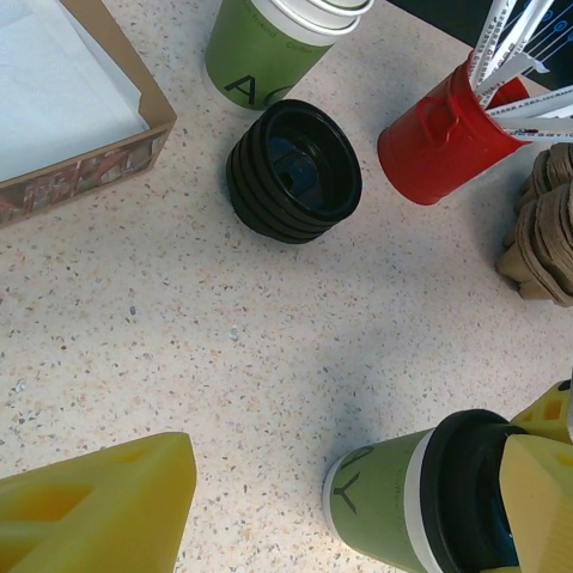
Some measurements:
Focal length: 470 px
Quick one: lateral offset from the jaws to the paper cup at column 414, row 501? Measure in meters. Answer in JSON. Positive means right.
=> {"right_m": 0.03}
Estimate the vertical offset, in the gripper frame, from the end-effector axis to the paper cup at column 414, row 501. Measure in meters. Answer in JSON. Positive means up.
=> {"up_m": -0.12}
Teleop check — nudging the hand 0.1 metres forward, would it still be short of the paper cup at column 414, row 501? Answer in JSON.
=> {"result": false}
